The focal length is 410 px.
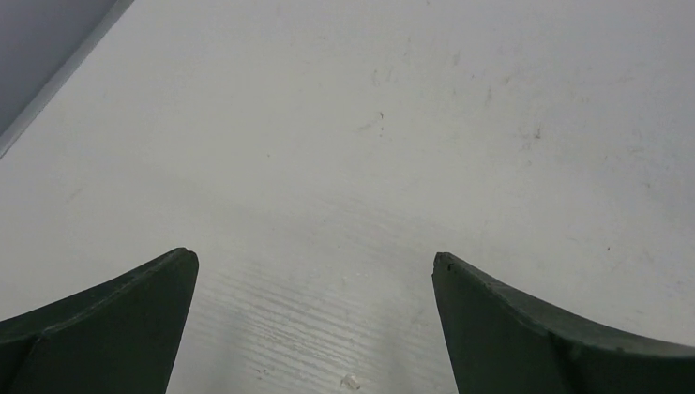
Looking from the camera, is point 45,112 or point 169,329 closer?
point 169,329

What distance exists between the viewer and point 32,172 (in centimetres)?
22.0

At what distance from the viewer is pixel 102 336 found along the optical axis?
8.5 centimetres

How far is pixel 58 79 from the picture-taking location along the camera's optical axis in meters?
0.27

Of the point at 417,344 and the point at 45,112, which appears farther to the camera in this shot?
the point at 45,112

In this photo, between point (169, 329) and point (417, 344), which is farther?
point (417, 344)

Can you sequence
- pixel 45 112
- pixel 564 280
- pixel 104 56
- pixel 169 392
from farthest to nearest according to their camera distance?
pixel 104 56
pixel 45 112
pixel 564 280
pixel 169 392

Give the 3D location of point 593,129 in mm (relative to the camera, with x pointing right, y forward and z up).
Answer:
(154, 263, 42)

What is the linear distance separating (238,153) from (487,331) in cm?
17.8

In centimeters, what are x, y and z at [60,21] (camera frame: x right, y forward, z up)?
(-20.4, 27.9, 12.5)

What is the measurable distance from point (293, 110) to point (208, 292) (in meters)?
0.12

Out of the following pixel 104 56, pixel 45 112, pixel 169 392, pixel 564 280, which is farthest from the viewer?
pixel 104 56

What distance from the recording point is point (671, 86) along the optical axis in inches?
11.18

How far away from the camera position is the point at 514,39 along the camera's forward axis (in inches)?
11.62

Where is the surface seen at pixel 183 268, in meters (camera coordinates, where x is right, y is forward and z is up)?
(-0.056, 0.133, -0.024)

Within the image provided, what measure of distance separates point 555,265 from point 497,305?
0.15m

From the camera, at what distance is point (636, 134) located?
26.3cm

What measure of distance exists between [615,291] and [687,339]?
0.04 meters

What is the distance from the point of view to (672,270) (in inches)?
8.74

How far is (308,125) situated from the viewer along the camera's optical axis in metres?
0.25

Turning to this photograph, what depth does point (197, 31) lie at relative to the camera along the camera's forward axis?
0.28m

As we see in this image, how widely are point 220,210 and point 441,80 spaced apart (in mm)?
164

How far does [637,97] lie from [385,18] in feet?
0.58
